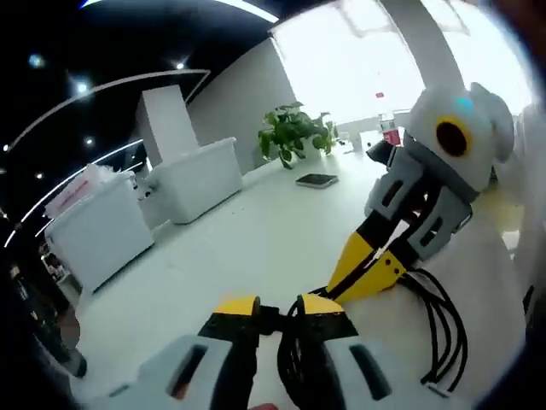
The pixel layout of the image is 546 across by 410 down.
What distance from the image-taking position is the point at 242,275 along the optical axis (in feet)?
0.83

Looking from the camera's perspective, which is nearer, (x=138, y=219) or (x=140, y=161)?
(x=138, y=219)

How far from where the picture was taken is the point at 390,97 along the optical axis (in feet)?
5.37

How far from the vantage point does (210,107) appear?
319.6cm

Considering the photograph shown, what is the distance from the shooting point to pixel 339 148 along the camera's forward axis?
3.444ft

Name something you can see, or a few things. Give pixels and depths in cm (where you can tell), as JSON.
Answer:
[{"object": "leafy green plant", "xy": [292, 134], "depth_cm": 80.3}, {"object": "black cable", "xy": [448, 330]}]

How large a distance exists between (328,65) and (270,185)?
222.2 centimetres

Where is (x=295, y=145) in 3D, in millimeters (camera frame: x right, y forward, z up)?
(81, 860, 311)

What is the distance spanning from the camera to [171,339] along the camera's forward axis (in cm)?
15.3

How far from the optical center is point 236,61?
7.785 feet

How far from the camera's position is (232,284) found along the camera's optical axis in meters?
0.24

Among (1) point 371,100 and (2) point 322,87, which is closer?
(1) point 371,100

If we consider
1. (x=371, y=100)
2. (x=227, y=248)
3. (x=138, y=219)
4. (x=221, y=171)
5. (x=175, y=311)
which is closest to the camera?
(x=175, y=311)

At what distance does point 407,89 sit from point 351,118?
0.92 meters

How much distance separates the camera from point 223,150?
2.303 feet

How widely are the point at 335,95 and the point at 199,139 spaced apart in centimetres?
324.8

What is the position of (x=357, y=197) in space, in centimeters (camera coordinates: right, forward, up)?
(16.7, 36.1, 2.2)

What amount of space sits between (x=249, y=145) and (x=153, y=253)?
9.755 feet
